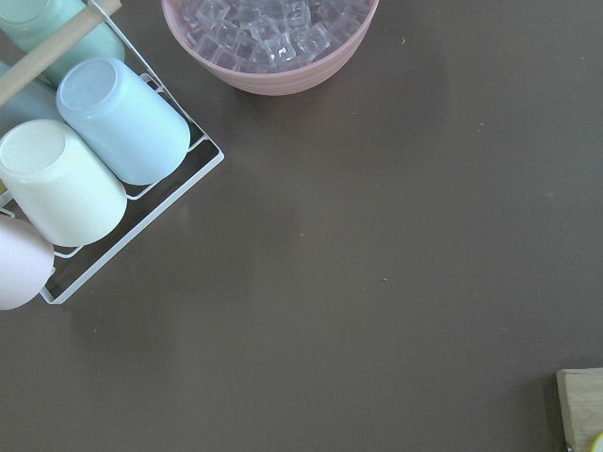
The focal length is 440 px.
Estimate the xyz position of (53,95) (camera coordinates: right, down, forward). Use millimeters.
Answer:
(-204, -109, 358)

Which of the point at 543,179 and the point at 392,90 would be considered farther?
the point at 392,90

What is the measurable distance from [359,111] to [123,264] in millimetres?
284

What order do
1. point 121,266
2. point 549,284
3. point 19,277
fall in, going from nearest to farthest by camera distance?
1. point 19,277
2. point 549,284
3. point 121,266

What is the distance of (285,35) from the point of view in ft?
1.301

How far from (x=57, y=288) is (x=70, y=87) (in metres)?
0.223

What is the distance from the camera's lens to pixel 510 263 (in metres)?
0.406

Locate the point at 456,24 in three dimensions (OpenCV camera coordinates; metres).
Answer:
(0.163, -0.216, 0.462)

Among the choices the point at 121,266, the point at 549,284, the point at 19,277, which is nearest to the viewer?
the point at 19,277

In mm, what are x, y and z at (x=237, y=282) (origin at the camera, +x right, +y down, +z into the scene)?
(-62, 52, 425)

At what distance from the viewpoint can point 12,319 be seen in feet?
1.434

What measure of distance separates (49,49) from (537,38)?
450 millimetres

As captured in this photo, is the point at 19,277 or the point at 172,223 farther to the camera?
the point at 172,223

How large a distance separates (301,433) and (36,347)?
0.272 m

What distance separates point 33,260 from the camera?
34.3 centimetres

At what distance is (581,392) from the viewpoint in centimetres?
36.1

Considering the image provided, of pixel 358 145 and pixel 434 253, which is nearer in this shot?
pixel 434 253

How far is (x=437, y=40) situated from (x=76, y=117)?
14.09 inches

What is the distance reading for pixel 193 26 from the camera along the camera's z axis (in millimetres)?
402

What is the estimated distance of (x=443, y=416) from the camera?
0.384 m

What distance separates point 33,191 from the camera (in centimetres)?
30.3

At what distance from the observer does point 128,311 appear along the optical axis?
429 millimetres

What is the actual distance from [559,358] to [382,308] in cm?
15.9
